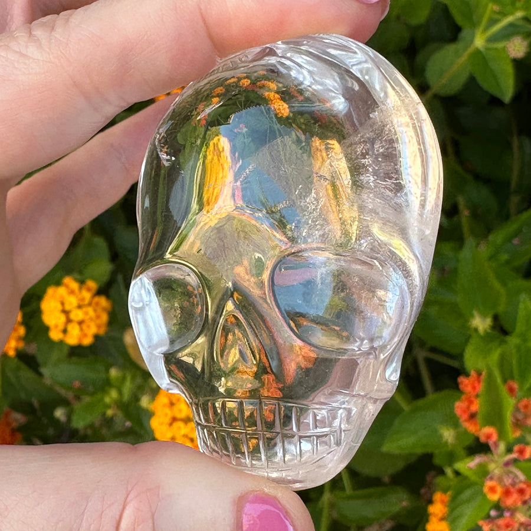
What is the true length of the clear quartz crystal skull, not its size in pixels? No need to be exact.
Around 6 cm.

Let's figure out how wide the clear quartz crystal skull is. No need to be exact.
Around 4 cm.

